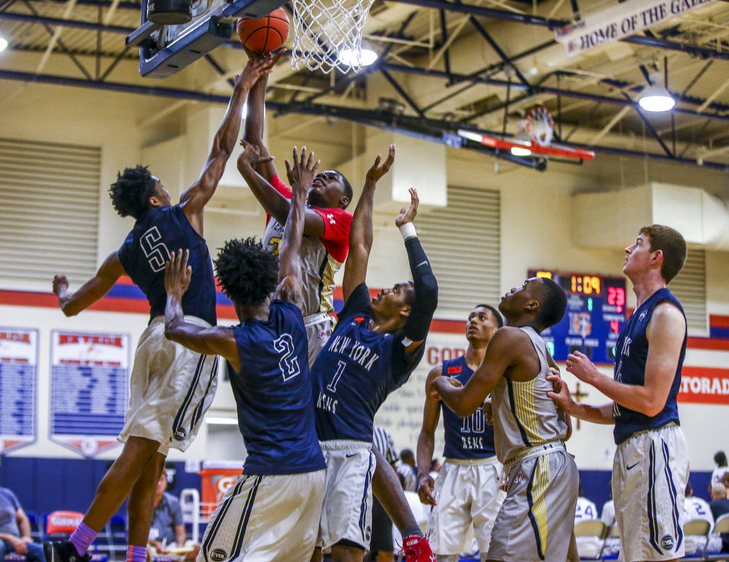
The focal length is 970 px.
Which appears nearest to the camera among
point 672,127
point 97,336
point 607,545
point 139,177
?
point 139,177

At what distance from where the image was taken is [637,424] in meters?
5.18

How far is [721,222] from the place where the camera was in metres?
19.0

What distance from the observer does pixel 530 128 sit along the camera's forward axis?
1528 centimetres

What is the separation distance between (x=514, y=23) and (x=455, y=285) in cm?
535

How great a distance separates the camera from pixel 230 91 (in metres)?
15.3

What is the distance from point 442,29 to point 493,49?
0.94 metres

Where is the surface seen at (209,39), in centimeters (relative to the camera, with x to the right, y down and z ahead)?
(-91, -141, 569)

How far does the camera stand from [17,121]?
1566cm

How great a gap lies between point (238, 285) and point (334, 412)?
1000 mm

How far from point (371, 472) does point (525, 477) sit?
815 millimetres

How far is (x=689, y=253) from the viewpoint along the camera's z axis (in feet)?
67.1

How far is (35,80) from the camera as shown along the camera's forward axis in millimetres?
14453

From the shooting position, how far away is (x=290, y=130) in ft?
57.0

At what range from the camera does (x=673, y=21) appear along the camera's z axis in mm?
13711

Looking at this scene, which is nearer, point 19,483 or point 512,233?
point 19,483

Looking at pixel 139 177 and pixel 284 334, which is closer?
pixel 284 334

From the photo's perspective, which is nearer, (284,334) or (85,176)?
(284,334)

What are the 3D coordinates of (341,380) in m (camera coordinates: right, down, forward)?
(-0.12, 0.54, 5.31)

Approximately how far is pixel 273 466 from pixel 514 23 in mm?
11863

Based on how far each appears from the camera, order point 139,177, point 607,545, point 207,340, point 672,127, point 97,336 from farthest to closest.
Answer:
point 672,127 → point 97,336 → point 607,545 → point 139,177 → point 207,340

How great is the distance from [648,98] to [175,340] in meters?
11.4

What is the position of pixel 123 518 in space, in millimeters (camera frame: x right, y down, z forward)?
(-3380, 3337, 13680)
